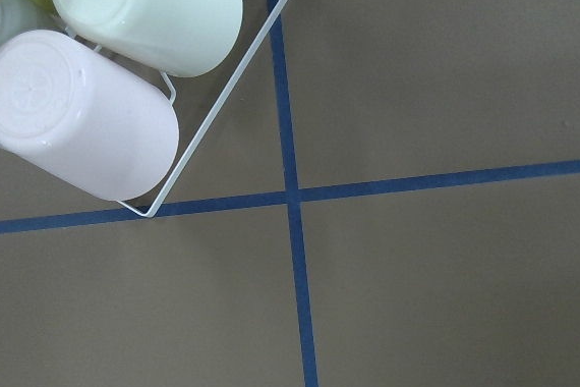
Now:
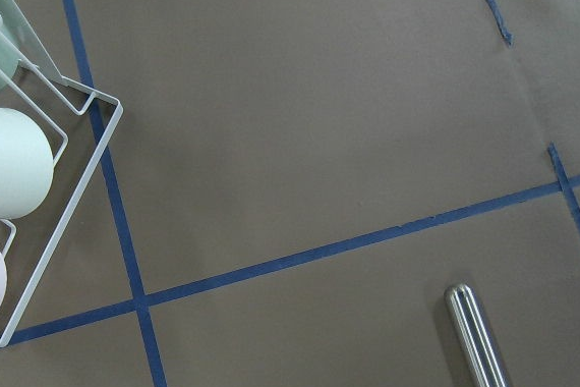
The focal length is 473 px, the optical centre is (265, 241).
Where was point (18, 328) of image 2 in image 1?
[166, 201]
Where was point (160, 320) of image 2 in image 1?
[310, 218]
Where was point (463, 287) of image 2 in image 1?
out of view
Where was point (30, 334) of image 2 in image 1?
[176, 209]
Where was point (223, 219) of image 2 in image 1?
[398, 117]
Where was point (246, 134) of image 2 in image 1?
[442, 20]
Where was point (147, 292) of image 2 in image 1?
[300, 186]
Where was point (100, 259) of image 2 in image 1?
[256, 142]
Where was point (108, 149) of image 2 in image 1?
[280, 18]
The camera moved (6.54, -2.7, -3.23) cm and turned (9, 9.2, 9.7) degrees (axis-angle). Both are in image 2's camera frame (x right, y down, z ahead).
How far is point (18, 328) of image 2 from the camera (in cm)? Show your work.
In image 1: (166, 201)
Lens distortion: small
With the camera's turn undone = (166, 201) rotated by (-9, -9.2, -9.7) degrees = (84, 300)
Disparity in x = 84 - 18 = 66 px
Pixels from centre = 84 - 265 = -181 px
Depth = (focal length · move right - pixels from centre · move ahead) / disparity = (473 · 6.54 - (-181) · (-3.23)) / 66 = (3093.42 - 584.63) / 66 = 2508.79 / 66 = 38.0 cm
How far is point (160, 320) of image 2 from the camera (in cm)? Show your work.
In image 1: (310, 218)
Lens distortion: small
With the camera's turn undone = (310, 218) rotated by (-9, -9.2, -9.7) degrees = (236, 291)
Disparity in x = 236 - 160 = 76 px
Pixels from centre = 236 - 265 = -29 px
Depth = (focal length · move right - pixels from centre · move ahead) / disparity = (473 · 6.54 - (-29) · (-3.23)) / 76 = (3093.42 - 93.67) / 76 = 2999.75 / 76 = 39.5 cm
